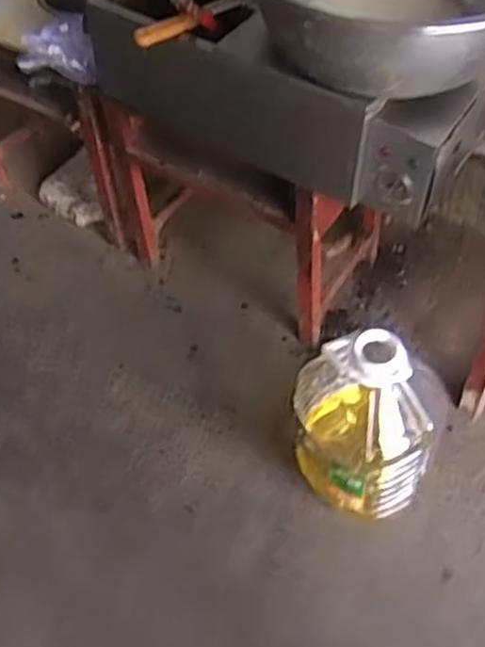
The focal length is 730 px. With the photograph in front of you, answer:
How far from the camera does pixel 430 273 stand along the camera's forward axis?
1.786 meters

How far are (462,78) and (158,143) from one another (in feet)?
2.132

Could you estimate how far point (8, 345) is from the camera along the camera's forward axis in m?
1.753

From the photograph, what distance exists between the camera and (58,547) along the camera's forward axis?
145.1cm

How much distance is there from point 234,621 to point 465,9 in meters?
1.150

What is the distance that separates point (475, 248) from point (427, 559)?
0.757 meters

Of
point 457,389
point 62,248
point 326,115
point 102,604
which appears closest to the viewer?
point 326,115

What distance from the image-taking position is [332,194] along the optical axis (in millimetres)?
1283

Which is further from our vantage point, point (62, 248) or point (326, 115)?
point (62, 248)

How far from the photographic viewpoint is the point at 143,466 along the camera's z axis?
154.6 centimetres

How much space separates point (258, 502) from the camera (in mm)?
1495

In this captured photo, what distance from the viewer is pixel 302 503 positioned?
4.906ft

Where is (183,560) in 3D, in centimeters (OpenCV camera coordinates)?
(-10.9, 42.9, 141.9)

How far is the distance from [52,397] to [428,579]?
851 mm

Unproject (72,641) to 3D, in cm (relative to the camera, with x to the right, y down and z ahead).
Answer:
(-29.6, 54.7, 136.6)

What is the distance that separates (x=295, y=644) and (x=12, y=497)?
1.997 feet

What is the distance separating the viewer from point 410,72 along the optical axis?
1034mm

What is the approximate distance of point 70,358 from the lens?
67.38 inches

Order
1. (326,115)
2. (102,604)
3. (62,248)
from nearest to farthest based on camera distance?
(326,115)
(102,604)
(62,248)

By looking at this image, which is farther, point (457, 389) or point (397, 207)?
point (457, 389)

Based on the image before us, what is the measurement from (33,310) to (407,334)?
35.43 inches

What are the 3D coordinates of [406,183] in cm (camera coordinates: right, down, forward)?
(27.1, -23.5, 119.5)

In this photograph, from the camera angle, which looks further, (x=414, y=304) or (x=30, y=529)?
(x=414, y=304)
